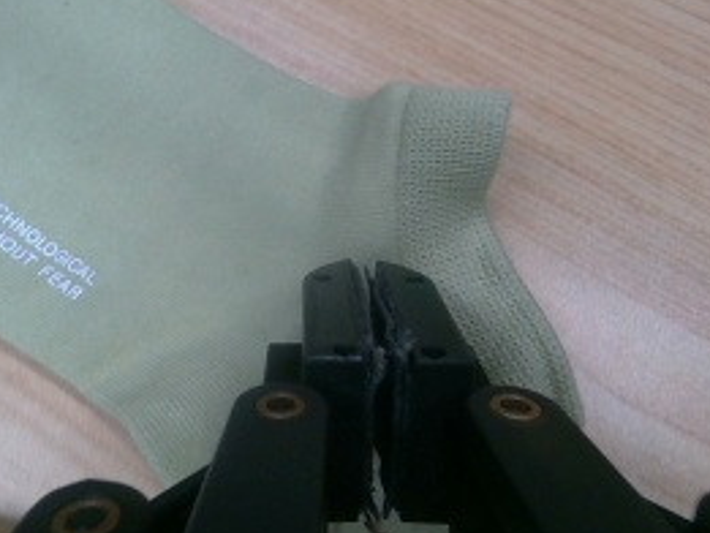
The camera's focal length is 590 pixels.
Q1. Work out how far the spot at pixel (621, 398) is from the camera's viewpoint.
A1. 0.118 meters.

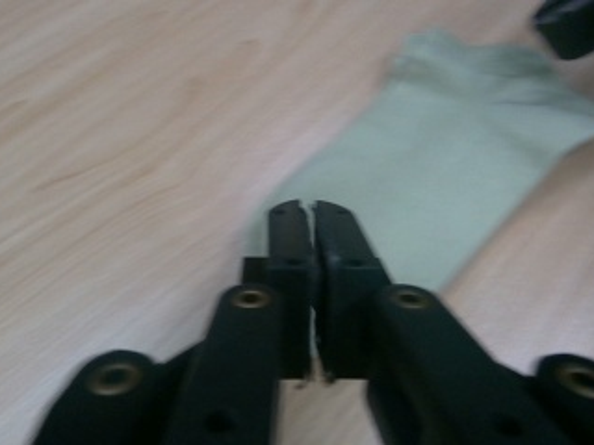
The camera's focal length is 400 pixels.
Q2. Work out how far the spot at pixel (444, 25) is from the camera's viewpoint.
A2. 0.241 meters.

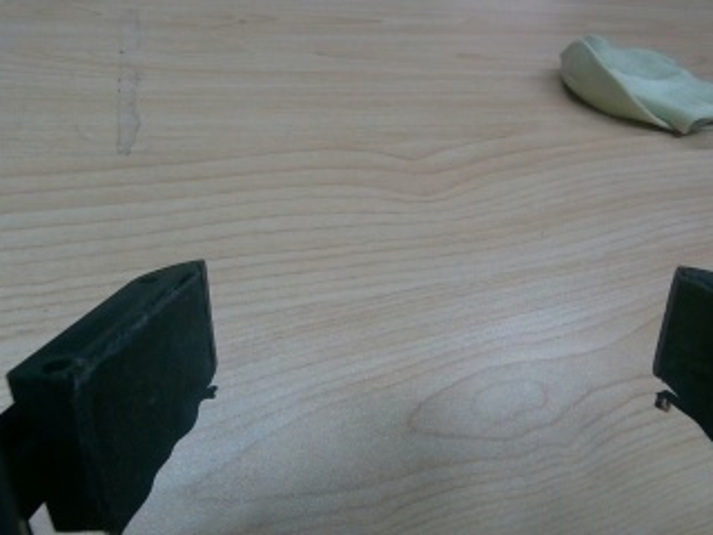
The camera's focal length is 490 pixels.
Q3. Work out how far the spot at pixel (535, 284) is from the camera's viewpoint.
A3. 0.173 meters.

